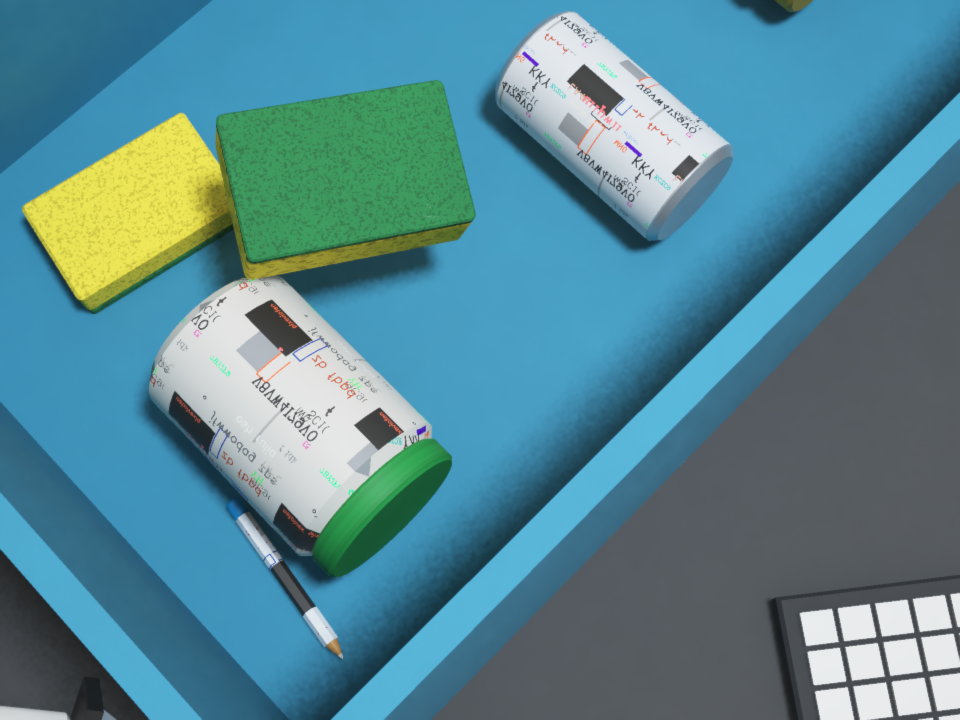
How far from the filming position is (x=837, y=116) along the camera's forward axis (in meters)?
0.72

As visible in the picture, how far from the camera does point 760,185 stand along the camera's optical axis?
710mm

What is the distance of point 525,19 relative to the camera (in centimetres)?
74.4

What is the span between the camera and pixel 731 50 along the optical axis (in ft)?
2.42

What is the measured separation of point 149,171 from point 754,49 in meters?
0.35

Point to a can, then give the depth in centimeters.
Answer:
(612, 125), 65.2 centimeters

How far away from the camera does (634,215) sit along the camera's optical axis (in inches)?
26.11

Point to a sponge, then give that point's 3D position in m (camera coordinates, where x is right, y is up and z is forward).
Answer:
(343, 178), at (-0.064, 0.085, 0.592)

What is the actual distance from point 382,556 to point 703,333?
21.0 centimetres

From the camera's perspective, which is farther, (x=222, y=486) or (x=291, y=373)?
(x=222, y=486)

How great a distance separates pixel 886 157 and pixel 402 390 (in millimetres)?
305

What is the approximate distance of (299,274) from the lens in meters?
0.70

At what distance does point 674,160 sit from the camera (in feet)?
2.11

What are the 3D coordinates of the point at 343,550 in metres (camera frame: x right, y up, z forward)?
(-0.063, -0.088, 0.579)

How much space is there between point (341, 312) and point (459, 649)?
0.938 ft

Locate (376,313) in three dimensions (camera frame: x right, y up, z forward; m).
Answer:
(-0.057, 0.025, 0.690)

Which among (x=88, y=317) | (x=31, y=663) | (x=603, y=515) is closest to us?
(x=603, y=515)

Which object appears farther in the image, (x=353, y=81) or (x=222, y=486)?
(x=353, y=81)

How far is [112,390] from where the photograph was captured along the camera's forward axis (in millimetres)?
679
